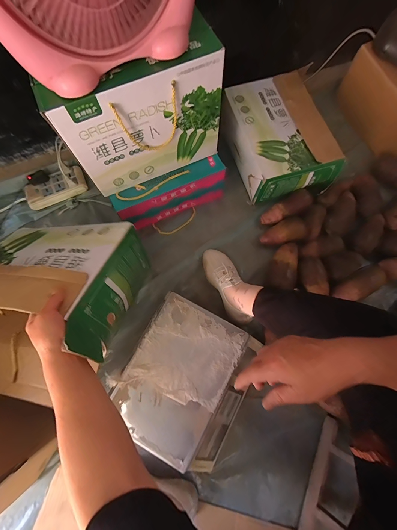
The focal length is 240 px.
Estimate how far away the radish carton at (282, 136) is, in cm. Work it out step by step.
Edge pixels: (256, 81), (301, 188)
True span ≈ 38.4 cm
Span in the image = √((301 - 256)² + (188 - 81)²) = 116 px
Depth = focal length · true span / span in the image = 240 · 38.4 / 116 = 79.4 cm
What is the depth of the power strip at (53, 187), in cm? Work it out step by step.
Edge pixels: (26, 200), (84, 177)
True span ≈ 20.5 cm
Span in the image = √((84 - 26)² + (200 - 177)²) = 62 px
Depth = focal length · true span / span in the image = 240 · 20.5 / 62 = 79.4 cm
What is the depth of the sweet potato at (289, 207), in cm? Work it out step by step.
Edge pixels: (262, 224), (311, 193)
True span ≈ 18.7 cm
Span in the image = √((311 - 262)² + (224 - 193)²) = 58 px
Depth = focal length · true span / span in the image = 240 · 18.7 / 58 = 77.4 cm
